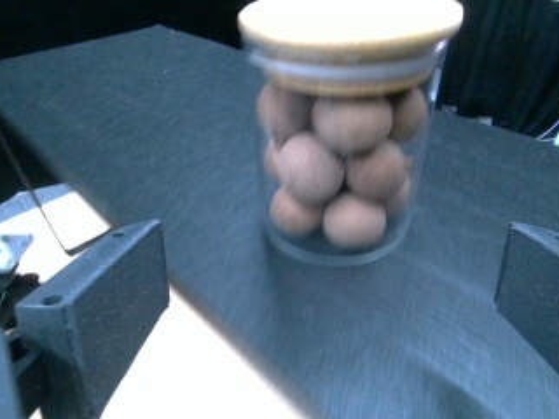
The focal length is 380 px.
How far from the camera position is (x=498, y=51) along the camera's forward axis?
1994 millimetres

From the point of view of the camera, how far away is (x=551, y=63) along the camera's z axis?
1899 mm

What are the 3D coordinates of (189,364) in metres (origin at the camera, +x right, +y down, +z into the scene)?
(-0.079, 0.137, 0.339)

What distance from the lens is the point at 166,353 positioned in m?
0.348

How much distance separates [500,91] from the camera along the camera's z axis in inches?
82.92

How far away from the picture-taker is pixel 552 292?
7.7 cm

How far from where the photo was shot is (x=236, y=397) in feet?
1.031

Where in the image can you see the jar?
(348,149)

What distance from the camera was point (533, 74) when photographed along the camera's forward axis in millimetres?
1967

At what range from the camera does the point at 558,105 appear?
198.6cm

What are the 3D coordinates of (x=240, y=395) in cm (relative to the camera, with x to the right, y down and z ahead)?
(-3.2, 15.4, 31.6)
